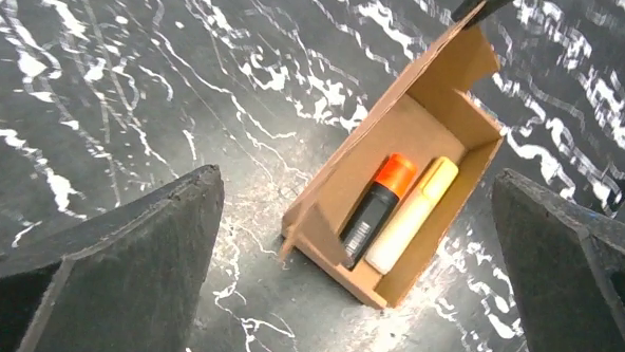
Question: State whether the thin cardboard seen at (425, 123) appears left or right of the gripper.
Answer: Right

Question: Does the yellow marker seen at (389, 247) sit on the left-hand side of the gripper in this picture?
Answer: Nope

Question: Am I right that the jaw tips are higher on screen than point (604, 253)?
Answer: Yep

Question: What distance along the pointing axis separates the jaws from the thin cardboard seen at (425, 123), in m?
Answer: 0.197 metres

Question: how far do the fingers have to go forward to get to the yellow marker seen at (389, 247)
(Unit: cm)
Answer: 7.8 centimetres

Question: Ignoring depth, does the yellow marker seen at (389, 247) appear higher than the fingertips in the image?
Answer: Nope

